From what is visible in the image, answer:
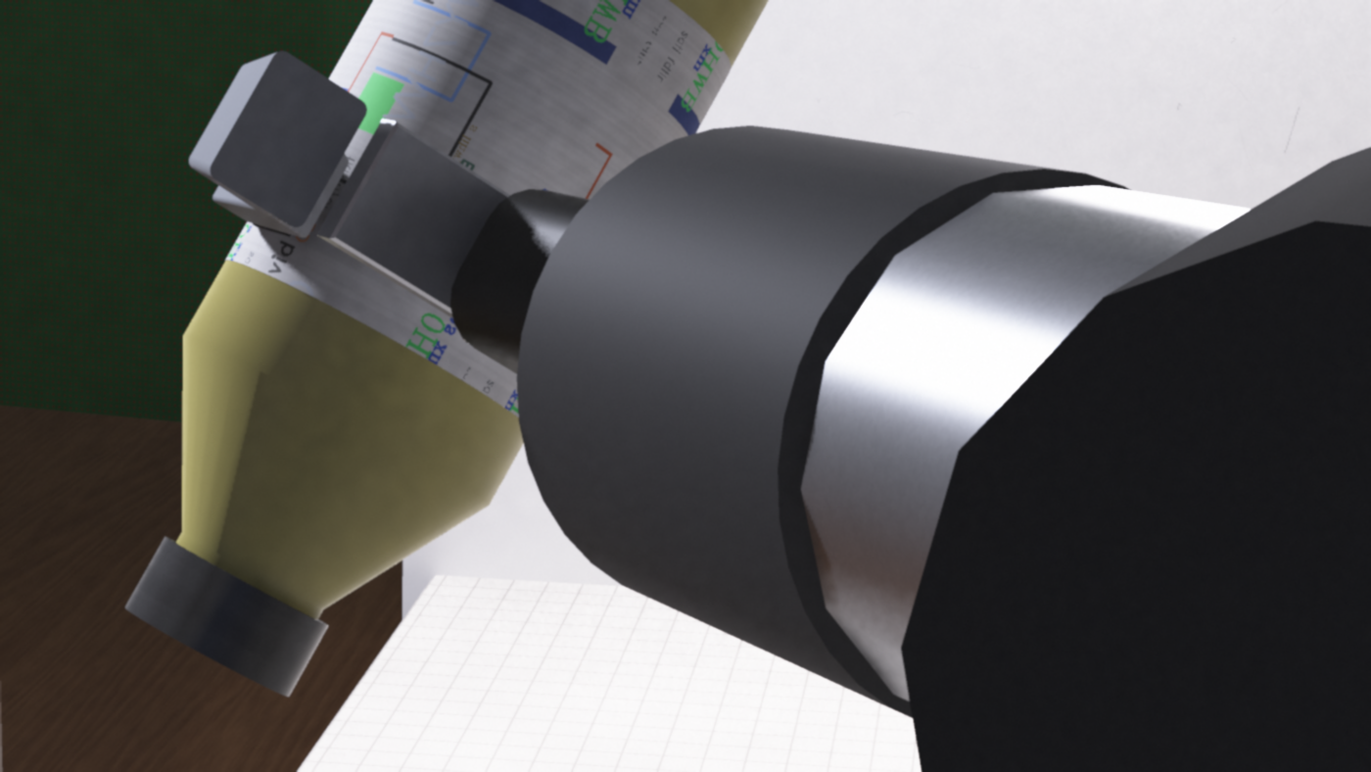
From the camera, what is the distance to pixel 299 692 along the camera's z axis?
3038mm

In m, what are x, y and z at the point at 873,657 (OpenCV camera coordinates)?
(0.020, 0.029, 0.326)

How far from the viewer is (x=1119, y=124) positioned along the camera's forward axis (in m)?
1.01

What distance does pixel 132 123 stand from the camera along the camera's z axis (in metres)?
4.08

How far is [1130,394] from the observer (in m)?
0.24

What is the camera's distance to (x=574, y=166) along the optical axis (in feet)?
1.55

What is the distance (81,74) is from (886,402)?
3885 mm

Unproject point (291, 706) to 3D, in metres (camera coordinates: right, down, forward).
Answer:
(-0.392, 0.319, 2.993)

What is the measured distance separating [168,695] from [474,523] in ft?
6.63

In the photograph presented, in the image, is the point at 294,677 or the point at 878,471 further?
the point at 294,677

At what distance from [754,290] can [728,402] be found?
0.52 inches

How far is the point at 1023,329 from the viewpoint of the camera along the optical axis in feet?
0.97

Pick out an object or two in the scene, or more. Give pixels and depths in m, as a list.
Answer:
- bottle [364,369]: 0.463 m

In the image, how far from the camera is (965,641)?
0.817 ft

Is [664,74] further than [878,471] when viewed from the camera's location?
Yes

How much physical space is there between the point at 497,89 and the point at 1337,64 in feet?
1.92

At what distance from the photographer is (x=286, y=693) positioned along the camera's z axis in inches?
18.98

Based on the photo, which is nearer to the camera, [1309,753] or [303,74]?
[1309,753]
